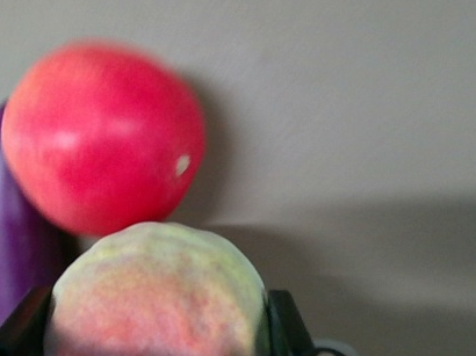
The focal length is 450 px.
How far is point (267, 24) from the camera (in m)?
0.205
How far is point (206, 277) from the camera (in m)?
0.135
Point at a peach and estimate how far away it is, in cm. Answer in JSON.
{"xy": [158, 320], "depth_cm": 12.7}
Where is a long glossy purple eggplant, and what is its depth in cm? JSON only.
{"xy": [21, 252], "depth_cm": 19.3}
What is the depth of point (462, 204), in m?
0.179
